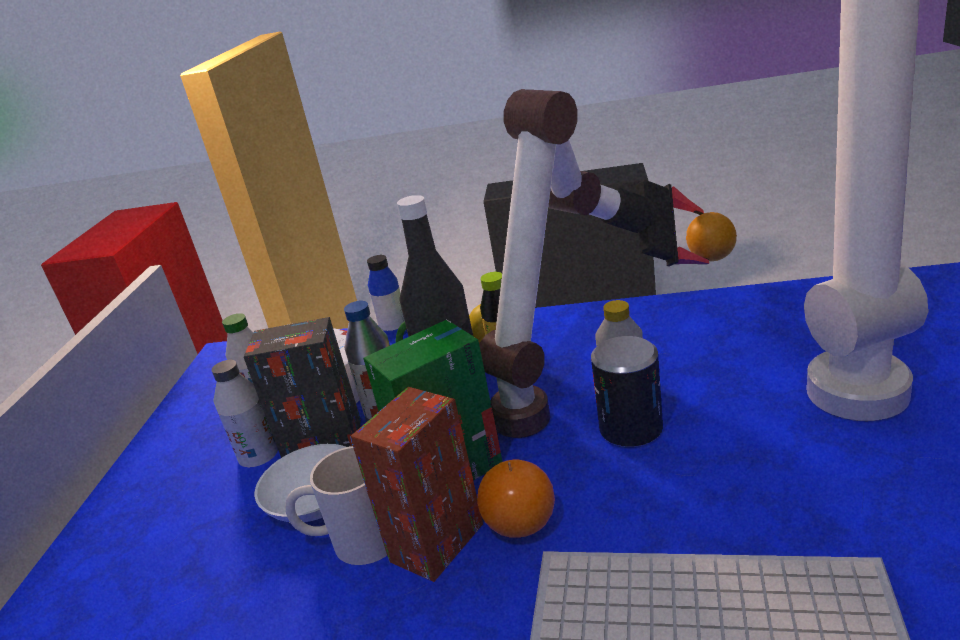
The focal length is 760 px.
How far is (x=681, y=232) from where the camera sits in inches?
123.90

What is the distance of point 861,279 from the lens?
784 mm

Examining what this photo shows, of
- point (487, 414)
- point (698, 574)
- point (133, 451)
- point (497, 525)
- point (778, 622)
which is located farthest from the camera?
point (133, 451)

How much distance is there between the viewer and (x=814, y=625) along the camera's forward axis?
61.4 centimetres

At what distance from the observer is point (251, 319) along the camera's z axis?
311.9 cm

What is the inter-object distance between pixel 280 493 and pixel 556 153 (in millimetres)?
510

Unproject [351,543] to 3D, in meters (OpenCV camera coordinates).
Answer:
(-0.130, 0.226, 0.767)

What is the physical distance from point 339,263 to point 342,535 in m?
2.012

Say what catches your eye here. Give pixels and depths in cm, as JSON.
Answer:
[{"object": "box", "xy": [419, 481], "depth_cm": 69.9}, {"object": "mug", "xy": [341, 509], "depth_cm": 74.5}]

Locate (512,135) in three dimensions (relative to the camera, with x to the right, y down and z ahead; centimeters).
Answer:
(3.6, -20.7, 85.0)

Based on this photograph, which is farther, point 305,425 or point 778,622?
point 305,425

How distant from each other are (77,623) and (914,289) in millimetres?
935

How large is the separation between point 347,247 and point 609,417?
2.933 metres

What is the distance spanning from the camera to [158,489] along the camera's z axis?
953 mm

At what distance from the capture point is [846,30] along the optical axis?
2.282ft

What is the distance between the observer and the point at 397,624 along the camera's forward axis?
0.707 m

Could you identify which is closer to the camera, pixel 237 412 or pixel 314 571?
pixel 314 571

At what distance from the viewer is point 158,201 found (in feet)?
16.205
